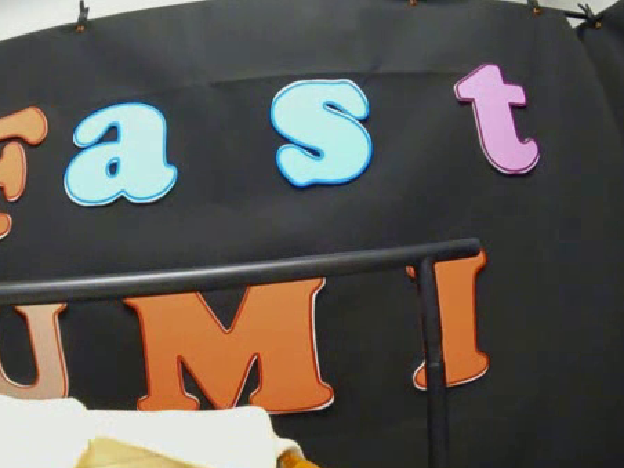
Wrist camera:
> What's the depth to the spot at pixel [205, 104]? Answer in centimetres.
~88.6 cm.
> Depth reading at the rail @ [141, 278]? Answer in centimetres.
~29.2 cm.
> What's the depth to the spot at pixel [134, 119]? Answer in centimetres.
~86.6 cm.
> Find the distance between the spot at pixel [205, 104] and the rail @ [141, 278]. Answer in centimetres.
~69.8 cm.
